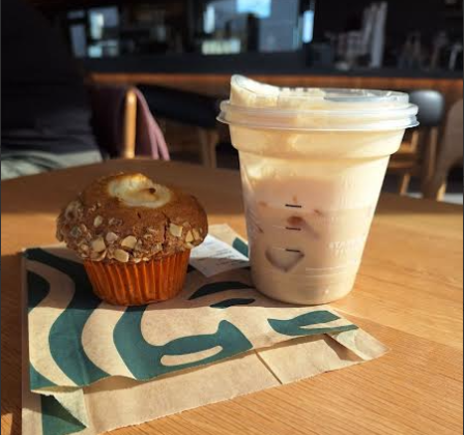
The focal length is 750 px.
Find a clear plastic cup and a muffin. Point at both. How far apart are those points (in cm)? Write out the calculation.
Clear plastic cup: pixel (312, 180), depth ≈ 37.4 cm
Muffin: pixel (133, 237), depth ≈ 37.7 cm
Offset in the image plane ≈ 9.4 cm
Depth offset = 37.7 − 37.4 = 0.3 cm
Total distance = √(offset in the image plane² + depth offset²) = √(9.4² + 0.3²) = 9.4 cm
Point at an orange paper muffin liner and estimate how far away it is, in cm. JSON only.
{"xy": [139, 280], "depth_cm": 38.6}
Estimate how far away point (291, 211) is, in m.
0.38
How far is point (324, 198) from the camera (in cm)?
37.7
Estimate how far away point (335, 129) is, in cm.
36.1
